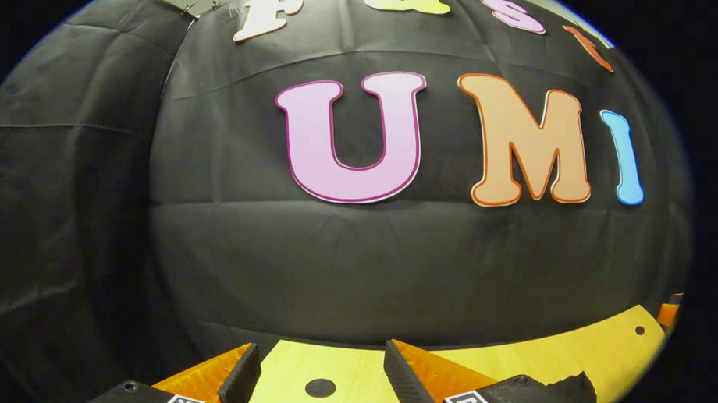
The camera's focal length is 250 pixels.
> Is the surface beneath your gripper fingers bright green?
No, the surface beneath my gripper fingers is yellow.
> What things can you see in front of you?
Colorful cutout letters, a black backdrop, a yellow surface with dark round spots, and your gripper's fingers.
> I'd like the distance from the camera to the surface at (467, 119). A rough figure will do. Spell it out.
Forty-three centimetres
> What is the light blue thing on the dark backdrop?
It is a cutout letter that looks like an I.
